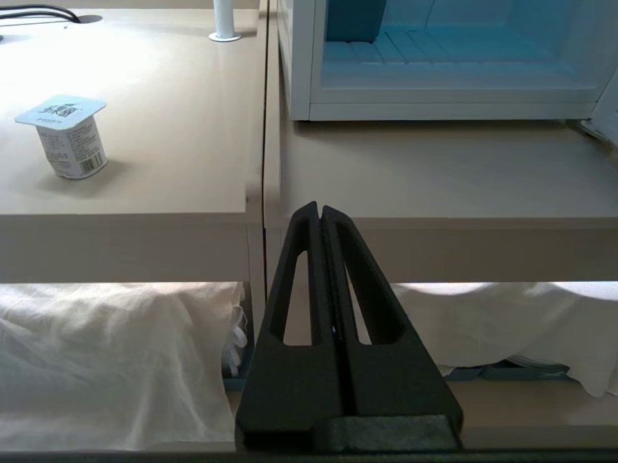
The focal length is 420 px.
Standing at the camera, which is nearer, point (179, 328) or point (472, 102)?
point (472, 102)

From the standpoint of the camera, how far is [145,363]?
666 mm

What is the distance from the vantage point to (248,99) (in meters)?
0.543

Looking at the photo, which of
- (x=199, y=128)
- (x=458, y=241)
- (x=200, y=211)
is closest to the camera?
(x=200, y=211)

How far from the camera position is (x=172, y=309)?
645 mm

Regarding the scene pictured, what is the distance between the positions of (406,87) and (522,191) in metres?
0.163

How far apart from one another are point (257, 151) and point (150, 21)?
0.570 m

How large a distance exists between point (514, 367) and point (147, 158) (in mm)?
736

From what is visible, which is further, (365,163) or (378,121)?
(378,121)

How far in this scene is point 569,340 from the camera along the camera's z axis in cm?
72.0

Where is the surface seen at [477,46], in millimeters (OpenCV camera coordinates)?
(220, -244, 569)

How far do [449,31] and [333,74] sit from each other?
24.3 centimetres

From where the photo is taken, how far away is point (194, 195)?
0.387 meters

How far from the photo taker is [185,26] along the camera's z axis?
0.776 meters

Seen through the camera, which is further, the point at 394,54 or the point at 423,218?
the point at 394,54

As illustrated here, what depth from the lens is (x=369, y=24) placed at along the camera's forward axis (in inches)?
21.94

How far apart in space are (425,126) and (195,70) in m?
0.342

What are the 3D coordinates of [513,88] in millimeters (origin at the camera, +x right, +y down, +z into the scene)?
(227, -160, 485)

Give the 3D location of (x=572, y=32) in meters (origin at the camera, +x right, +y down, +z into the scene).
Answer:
(0.310, -0.235, 0.517)

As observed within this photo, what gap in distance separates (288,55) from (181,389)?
53.3 cm

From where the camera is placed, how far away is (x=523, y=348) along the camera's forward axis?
732 mm

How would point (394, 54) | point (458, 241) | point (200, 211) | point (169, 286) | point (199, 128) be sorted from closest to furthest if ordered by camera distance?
point (200, 211) → point (458, 241) → point (199, 128) → point (394, 54) → point (169, 286)

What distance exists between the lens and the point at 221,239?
0.396 meters
